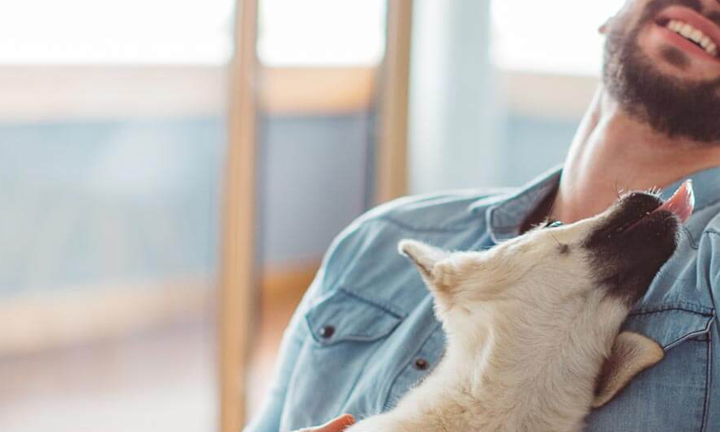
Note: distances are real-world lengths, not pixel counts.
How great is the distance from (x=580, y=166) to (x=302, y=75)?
156 cm

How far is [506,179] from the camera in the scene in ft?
11.3

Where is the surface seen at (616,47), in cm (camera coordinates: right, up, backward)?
(33, 22, -178)

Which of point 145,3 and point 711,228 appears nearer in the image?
point 711,228

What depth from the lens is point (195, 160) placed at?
3.32 meters

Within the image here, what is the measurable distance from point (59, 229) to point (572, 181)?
183cm

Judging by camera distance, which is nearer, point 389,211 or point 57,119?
point 389,211

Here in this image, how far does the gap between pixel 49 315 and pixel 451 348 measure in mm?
2075

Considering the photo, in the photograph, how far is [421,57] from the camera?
10.8 ft

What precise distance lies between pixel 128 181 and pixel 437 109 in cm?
75

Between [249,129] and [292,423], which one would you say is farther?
[249,129]

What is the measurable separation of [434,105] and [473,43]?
0.17 metres

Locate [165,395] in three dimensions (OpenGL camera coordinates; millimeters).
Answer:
(-464, -434, -3390)

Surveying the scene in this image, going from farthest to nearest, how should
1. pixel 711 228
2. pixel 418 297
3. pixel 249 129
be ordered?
pixel 249 129 > pixel 418 297 > pixel 711 228

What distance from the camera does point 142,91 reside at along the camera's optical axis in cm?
333

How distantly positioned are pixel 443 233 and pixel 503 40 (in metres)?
1.63

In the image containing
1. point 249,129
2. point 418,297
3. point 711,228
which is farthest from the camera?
point 249,129

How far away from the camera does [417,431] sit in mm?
1381

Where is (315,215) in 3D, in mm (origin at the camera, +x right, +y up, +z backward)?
(-103, 1, -3354)

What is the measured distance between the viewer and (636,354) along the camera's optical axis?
137 centimetres

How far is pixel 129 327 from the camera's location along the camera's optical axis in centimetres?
339

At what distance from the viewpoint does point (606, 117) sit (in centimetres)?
181

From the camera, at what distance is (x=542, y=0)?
340 cm
